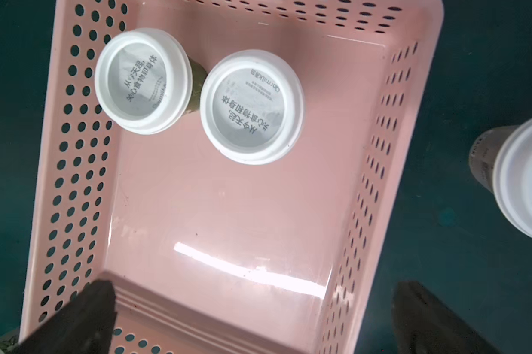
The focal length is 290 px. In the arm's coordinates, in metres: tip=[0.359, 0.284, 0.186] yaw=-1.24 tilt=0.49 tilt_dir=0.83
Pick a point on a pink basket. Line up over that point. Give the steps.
Pink basket: at (77, 151)
Where the gripper would land: (294, 189)
Offset right in the picture ~ -0.178 m
Offset up in the picture ~ 0.033 m
Picture right, in the arm's axes = (cos(yaw), sin(yaw)) = (cos(-1.24), sin(-1.24)) = (0.325, -0.946)
Picture up, in the arm's axes = (-sin(yaw), cos(yaw)) = (0.946, 0.325)
Move = offset right * picture right + offset up * picture up = -0.178 * (0.325, -0.946) + 0.033 * (0.946, 0.325) = (-0.027, 0.179) m
Goal = tip + move = (0.359, 0.284) + (-0.027, 0.179) = (0.332, 0.463) m
Length of the move = sqrt((-0.027)**2 + 0.179**2) = 0.181 m
Lined up to begin with (within 0.02 m)? 0.181 >= 0.02, so no
